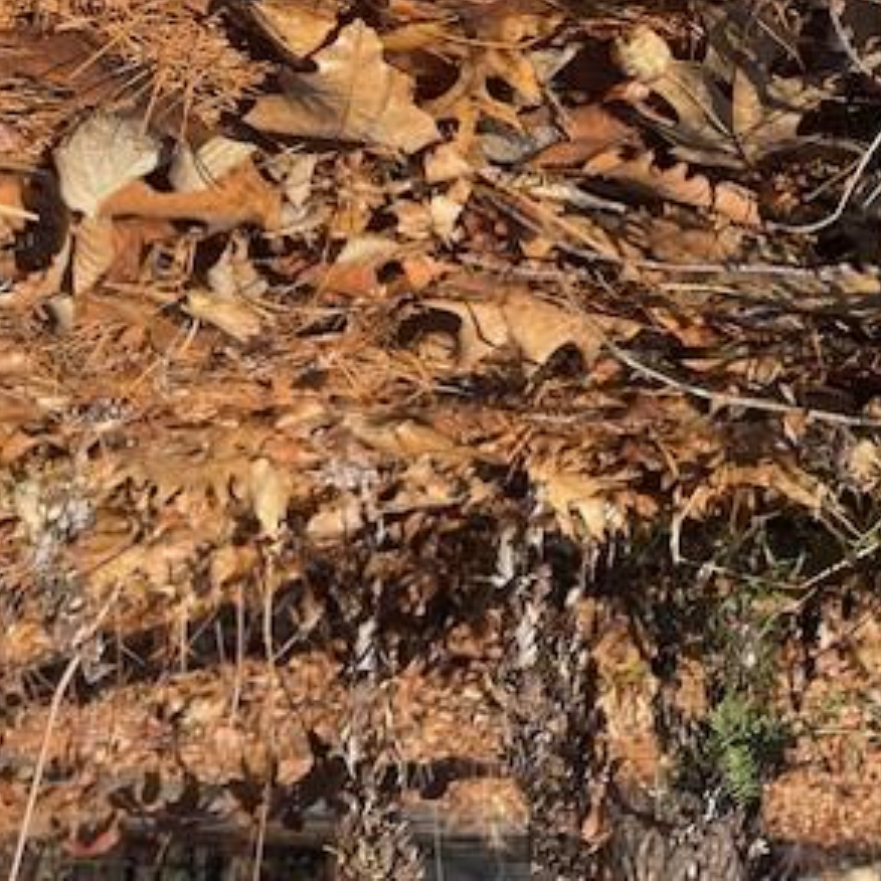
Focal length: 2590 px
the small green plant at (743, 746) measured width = 126 millimetres
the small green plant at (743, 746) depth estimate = 2982 millimetres
